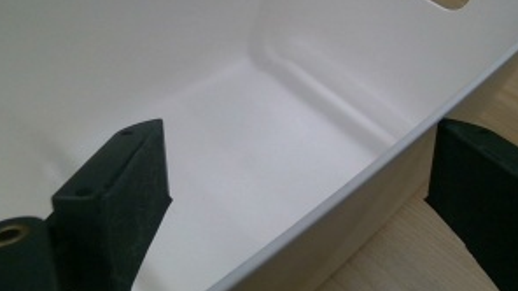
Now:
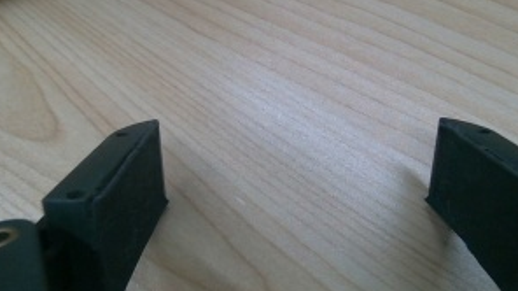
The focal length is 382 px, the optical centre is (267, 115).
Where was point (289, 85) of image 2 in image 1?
out of view
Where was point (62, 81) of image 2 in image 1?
out of view
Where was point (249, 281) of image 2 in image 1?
out of view
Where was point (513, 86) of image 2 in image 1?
out of view
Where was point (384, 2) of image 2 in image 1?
out of view
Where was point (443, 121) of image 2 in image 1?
on the gripper
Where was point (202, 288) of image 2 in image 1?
out of view
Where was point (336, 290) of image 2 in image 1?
out of view
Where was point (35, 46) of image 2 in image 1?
out of view
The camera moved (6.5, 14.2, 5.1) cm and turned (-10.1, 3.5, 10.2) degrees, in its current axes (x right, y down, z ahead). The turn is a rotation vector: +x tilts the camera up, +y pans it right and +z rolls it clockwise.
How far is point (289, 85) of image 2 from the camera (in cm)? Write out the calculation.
Match in image 1: out of view, so can't triangulate
Estimated depth ≈ 12.4 cm
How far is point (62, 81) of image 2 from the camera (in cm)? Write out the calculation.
Match in image 1: out of view, so can't triangulate
Estimated depth ≈ 12.4 cm
